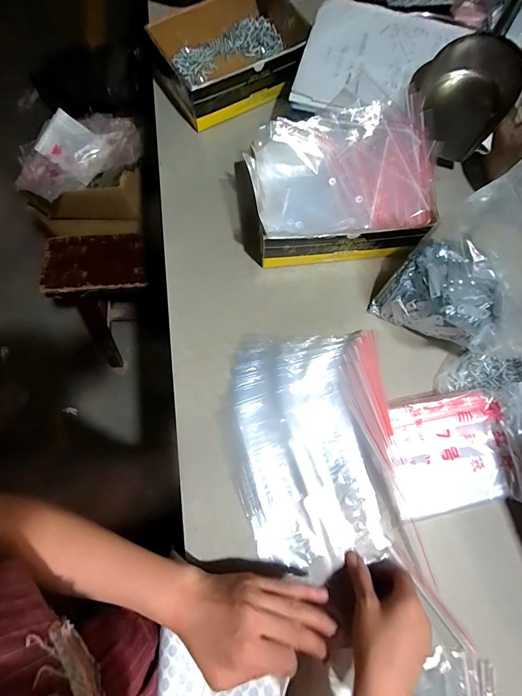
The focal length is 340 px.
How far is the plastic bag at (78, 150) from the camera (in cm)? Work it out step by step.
Edges: (15, 185), (138, 129)
Real size ≈ 35.2 cm
Size in the image = √((138 - 15)² + (185 - 129)²) = 135 px
Distance = focal length × real size / size in the image = 340 × 35.2 / 135 = 88.7 cm
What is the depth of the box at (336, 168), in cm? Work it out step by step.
Edges: (237, 203), (434, 163)
Real size ≈ 30.2 cm
Size in the image = √((434 - 237)² + (203 - 163)²) = 201 px
Distance = focal length × real size / size in the image = 340 × 30.2 / 201 = 51.1 cm
